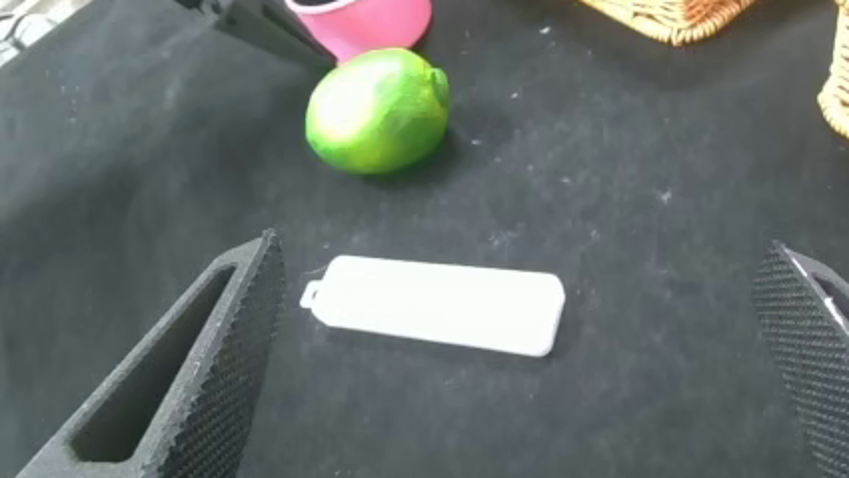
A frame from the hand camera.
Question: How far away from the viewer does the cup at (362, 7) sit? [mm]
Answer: That's 398 millimetres.

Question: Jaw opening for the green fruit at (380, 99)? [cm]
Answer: roughly 7.5 centimetres

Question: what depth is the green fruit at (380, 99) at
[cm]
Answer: Somewhere near 33.3 centimetres.

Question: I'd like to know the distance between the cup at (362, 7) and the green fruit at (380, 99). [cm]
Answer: Looks like 10.2 centimetres.

